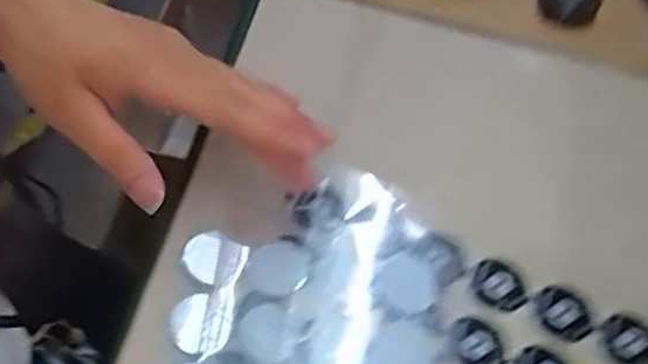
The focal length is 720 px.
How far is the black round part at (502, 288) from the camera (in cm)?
30.3
